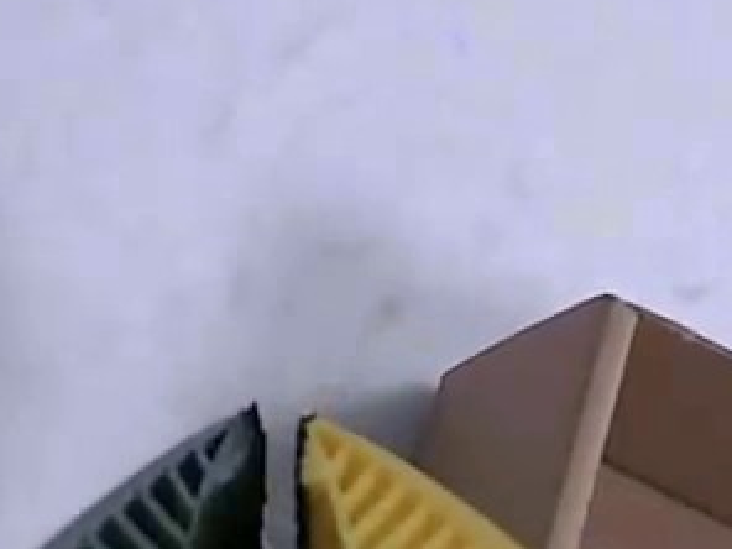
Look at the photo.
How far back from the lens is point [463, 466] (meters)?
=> 0.176 m.
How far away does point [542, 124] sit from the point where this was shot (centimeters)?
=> 24.0 cm.
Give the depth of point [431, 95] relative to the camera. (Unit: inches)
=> 9.0 in.
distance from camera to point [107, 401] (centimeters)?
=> 18.2 cm.
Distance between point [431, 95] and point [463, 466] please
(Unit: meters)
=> 0.086 m.
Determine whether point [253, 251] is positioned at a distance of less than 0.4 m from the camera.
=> Yes.
